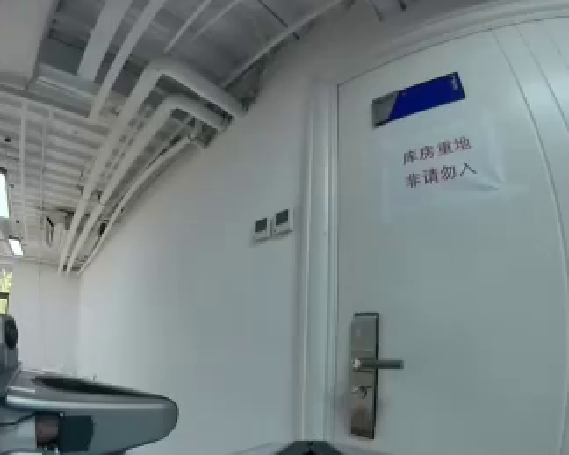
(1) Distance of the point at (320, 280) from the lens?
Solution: The depth of the point at (320, 280) is 76.4 cm.
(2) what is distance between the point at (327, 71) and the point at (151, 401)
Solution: The actual distance between the point at (327, 71) and the point at (151, 401) is close to 126.5 cm.
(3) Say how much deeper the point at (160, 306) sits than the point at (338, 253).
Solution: The depth gap between the point at (338, 253) and the farther point at (160, 306) is 74.7 cm.
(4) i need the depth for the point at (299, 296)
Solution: The camera sees the point at (299, 296) at a depth of 80.2 cm.
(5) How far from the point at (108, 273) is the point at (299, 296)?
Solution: Going straight from the point at (299, 296) to the point at (108, 273) covers 289.3 cm.
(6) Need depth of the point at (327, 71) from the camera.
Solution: From where the picture was taken, the point at (327, 71) is about 110.6 cm away.
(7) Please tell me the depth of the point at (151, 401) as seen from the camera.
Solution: The point at (151, 401) has a depth from the camera of 13.6 cm.
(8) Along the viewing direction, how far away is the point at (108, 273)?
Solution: The camera depth at the point at (108, 273) is 279.6 cm.
